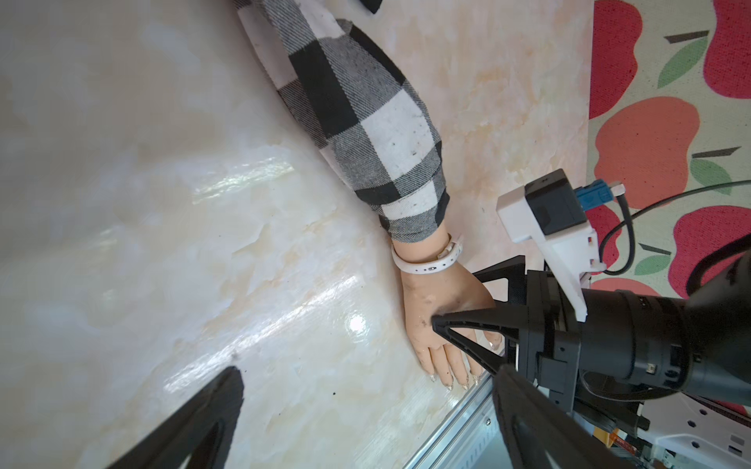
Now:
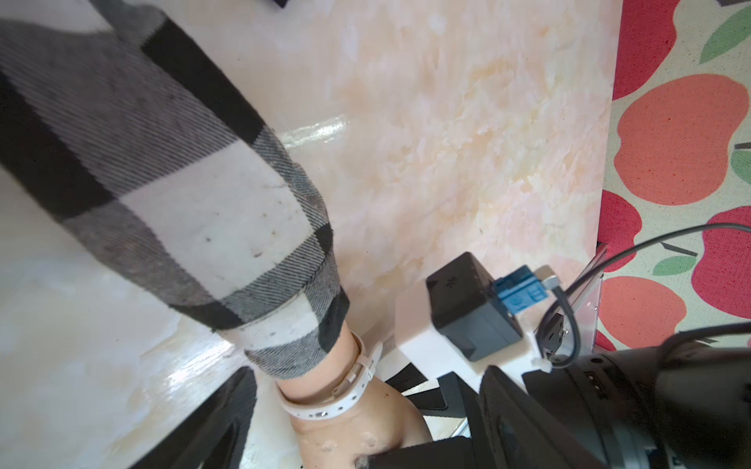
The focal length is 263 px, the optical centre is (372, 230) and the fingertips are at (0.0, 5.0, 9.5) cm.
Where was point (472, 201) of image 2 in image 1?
[476, 181]
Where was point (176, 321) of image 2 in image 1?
[258, 232]
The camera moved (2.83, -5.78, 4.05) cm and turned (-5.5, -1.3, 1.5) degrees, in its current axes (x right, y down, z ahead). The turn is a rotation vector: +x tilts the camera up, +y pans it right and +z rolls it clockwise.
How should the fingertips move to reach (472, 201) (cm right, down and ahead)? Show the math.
In image 1: (476, 181)
Lens distortion: small
With the camera's turn undone = (476, 181) rotated by (5.5, 1.3, -1.5) degrees = (484, 151)
Shift in y = 151 - 201 = -50 px
Pixels from centre = 151 - 230 = -79 px
Depth = (focal length · move down - pixels from centre · move ahead) / shift = (263 · (-5.78) - (-79) · 4.05) / (-50) = (-1520.14 - (-319.95)) / (-50) = -1200.19 / (-50) = 24.0 cm
Right of the camera ≈ 9.2 cm
Down from the camera ≈ -2.5 cm
From the fingertips = (right, down, depth) - fingertips = (9.2, -2.5, 24.0) - (0.0, 5.0, 9.5) = (9.2, -7.5, 14.5) cm
Between the fingers? no
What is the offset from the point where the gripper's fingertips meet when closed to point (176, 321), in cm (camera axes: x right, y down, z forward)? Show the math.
In image 1: (258, 232)
Lens distortion: small
With the camera's turn undone = (258, 232) rotated by (5.5, 1.3, -1.5) degrees = (264, 210)
Shift in y = 210 - 321 = -111 px
Pixels from centre = 210 - 230 = -20 px
Depth = (focal length · move down - pixels from centre · move ahead) / shift = (263 · (-5.78) - (-20) · 4.05) / (-111) = (-1520.14 - (-81)) / (-111) = -1439.14 / (-111) = 13.0 cm
Right of the camera ≈ -9.7 cm
Down from the camera ≈ 4.2 cm
From the fingertips = (right, down, depth) - fingertips = (-9.7, 4.2, 13.0) - (0.0, 5.0, 9.5) = (-9.7, -0.8, 3.5) cm
Between the fingers? no
